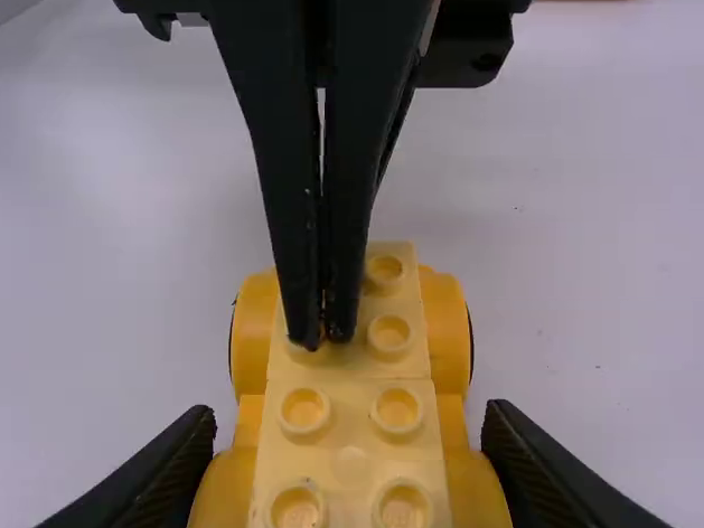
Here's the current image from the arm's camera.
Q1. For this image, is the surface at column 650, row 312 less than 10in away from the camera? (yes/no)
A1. yes

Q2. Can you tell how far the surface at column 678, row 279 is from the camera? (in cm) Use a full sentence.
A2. Looking through the camera, the surface at column 678, row 279 is about 15.1cm away.

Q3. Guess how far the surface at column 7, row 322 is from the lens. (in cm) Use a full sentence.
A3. The distance between the lens and the surface at column 7, row 322 is 14.2cm.

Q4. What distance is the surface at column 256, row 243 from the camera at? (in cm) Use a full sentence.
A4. Measured from the camera, the surface at column 256, row 243 is 16.6cm away.

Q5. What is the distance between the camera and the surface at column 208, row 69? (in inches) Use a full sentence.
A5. Relative to the camera, the surface at column 208, row 69 sits at a depth of 10.7in.

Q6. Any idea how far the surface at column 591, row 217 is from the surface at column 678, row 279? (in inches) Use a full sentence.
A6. Taking depth into account, the surface at column 591, row 217 and the surface at column 678, row 279 are 1.5in apart.

